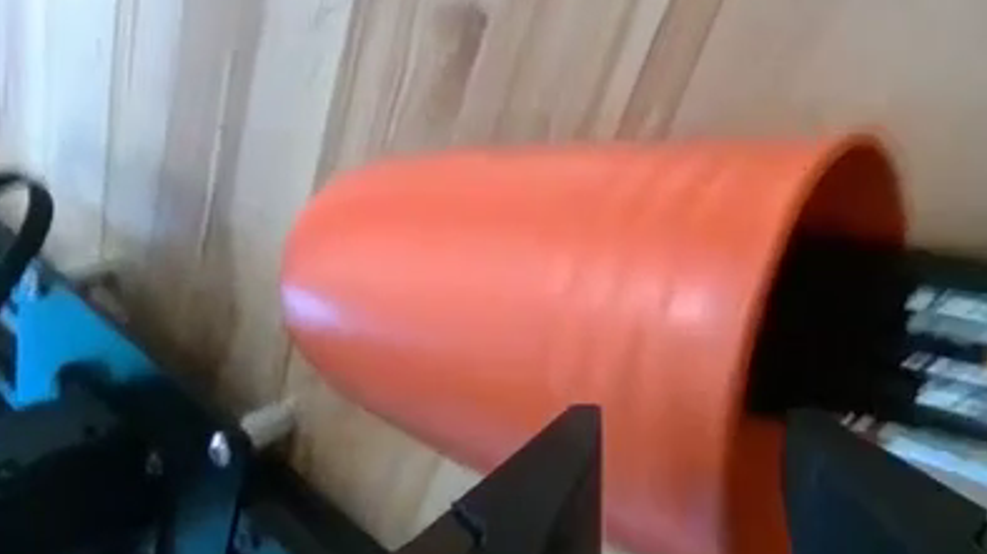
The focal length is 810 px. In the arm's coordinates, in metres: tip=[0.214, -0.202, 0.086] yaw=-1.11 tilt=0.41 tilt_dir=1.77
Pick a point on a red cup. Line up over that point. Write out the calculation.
Red cup: at (554, 302)
Where the gripper would land: (687, 448)
Error right in the image ≈ -0.026 m
Error up in the image ≈ 0.015 m
Image right, in the arm's axes = (cos(yaw), sin(yaw)) = (cos(-1.11), sin(-1.11)) = (0.445, -0.896)
Image up, in the arm's axes = (-sin(yaw), cos(yaw)) = (0.896, 0.445)
Move = error right × image right + error up × image up = -0.026 × (0.445, -0.896) + 0.015 × (0.896, 0.445) = (0.002, 0.030) m
Target = tip + move = (0.214, -0.202) + (0.002, 0.030) = (0.216, -0.172) m
Distance to move = √(0.002² + 0.030²) = 0.030 m
Lined up to begin with (within 0.02 m)? 0.030 ≥ 0.02, so no
